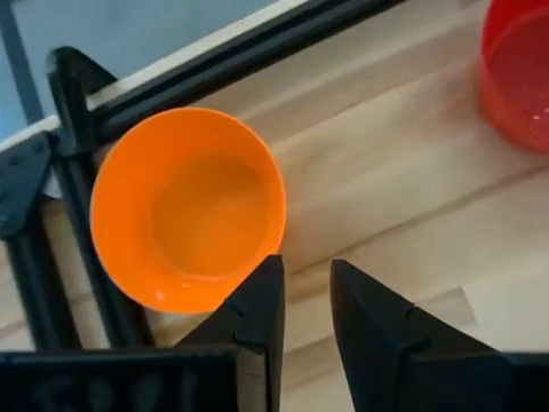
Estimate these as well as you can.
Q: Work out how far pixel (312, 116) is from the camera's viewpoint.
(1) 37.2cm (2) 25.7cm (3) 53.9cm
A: 2
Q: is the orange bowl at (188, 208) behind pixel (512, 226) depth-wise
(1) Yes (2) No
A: 1
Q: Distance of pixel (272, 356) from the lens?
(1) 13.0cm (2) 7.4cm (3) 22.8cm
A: 2
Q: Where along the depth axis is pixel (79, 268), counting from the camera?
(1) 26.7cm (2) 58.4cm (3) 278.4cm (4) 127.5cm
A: 1
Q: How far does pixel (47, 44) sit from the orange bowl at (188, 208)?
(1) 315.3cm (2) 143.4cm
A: 2
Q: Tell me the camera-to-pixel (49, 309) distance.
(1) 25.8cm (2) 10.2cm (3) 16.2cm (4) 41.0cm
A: 1
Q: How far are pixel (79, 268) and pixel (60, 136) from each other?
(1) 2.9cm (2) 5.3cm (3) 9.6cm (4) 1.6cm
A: 3
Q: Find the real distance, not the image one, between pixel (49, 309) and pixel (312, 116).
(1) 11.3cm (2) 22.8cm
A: 2
